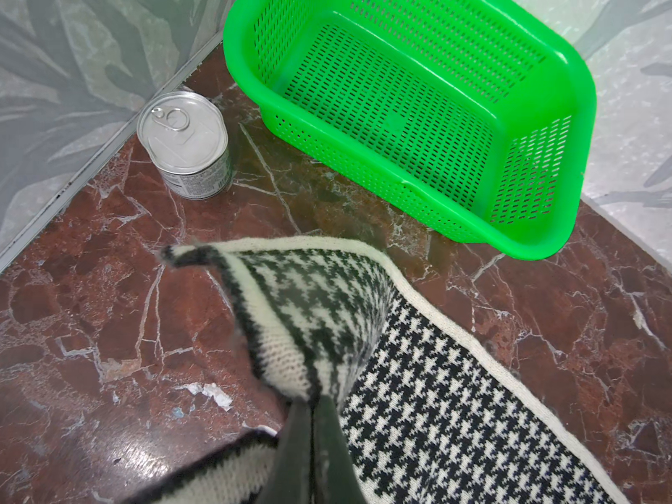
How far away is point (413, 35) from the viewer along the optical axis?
37.8cm

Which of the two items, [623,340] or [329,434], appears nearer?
[329,434]

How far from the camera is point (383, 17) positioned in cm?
37.2

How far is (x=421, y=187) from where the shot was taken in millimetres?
253

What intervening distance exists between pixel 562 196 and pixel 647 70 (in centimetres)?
17.6

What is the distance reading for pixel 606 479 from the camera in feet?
1.24

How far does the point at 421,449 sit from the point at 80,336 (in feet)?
1.16

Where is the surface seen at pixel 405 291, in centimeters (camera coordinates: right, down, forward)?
(7.9, 4.3, 34.2)

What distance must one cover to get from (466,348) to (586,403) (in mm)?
186

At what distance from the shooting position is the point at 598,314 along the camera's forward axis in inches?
16.67

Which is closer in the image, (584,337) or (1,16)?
(1,16)

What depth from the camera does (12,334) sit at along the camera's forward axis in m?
0.23

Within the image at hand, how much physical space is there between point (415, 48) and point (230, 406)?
1.521 feet

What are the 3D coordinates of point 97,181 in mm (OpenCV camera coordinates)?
(-241, -67, 265)

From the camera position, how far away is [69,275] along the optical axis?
0.803ft

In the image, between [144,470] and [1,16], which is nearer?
[1,16]

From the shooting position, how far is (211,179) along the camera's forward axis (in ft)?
0.86
